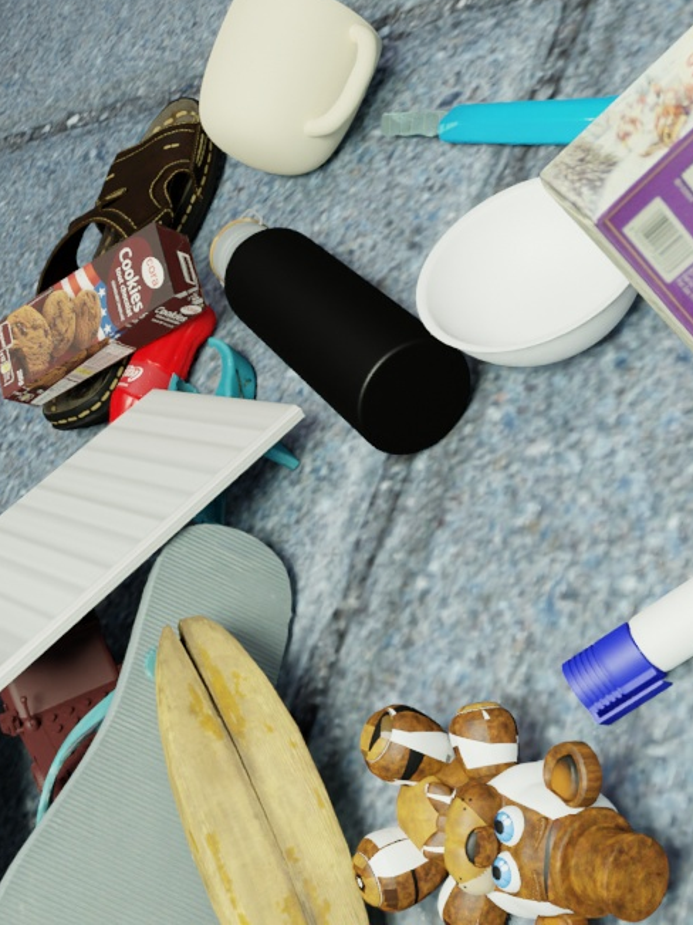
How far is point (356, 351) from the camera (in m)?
0.67
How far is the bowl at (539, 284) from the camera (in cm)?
60.0
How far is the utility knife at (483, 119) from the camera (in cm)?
70.6
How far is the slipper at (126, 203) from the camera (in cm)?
88.1
